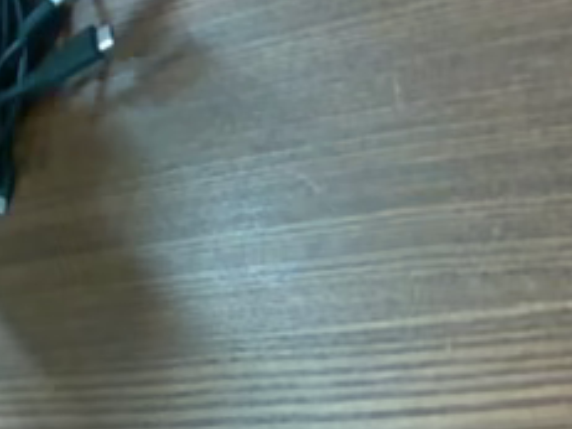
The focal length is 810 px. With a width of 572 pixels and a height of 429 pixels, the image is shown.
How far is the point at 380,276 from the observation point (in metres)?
0.26

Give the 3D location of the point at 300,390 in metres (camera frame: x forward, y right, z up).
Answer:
(0.273, 0.005, -0.060)

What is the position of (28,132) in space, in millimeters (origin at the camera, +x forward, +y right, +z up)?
(326, -104, 33)

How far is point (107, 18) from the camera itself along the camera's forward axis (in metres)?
0.31

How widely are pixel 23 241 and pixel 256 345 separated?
0.11 meters

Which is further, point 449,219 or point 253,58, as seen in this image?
point 253,58

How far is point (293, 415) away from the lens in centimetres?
27.4

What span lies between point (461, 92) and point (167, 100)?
0.11 metres

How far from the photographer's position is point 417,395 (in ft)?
0.84

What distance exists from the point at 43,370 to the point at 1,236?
0.06 m

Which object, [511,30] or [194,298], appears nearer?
[511,30]

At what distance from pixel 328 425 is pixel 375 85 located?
114 millimetres

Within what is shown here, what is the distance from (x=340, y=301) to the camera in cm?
26.6

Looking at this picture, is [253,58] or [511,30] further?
[253,58]

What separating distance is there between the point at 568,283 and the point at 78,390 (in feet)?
0.63

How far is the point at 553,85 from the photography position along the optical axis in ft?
0.77

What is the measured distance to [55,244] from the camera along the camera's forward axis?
0.32 metres

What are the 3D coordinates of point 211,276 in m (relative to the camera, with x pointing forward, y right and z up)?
(0.288, -0.027, -0.022)

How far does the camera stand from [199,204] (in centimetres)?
29.0

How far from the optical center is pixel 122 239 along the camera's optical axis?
306 millimetres

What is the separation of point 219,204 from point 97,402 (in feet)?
0.31
